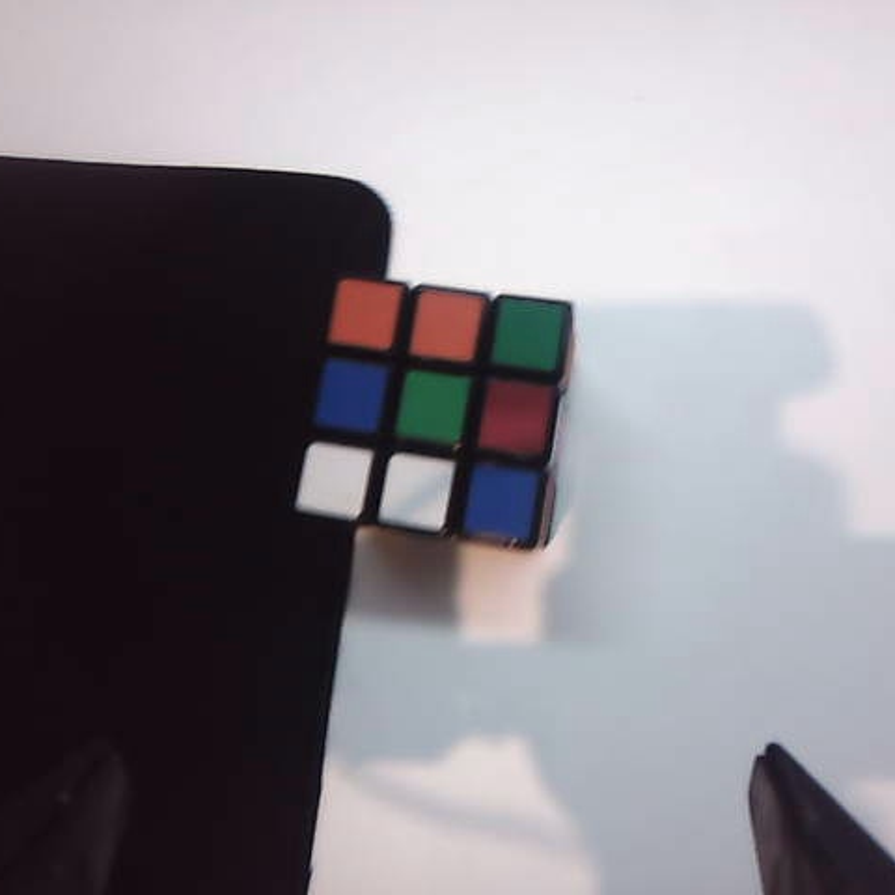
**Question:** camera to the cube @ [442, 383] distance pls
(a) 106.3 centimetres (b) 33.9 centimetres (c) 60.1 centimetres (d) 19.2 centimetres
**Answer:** (d)

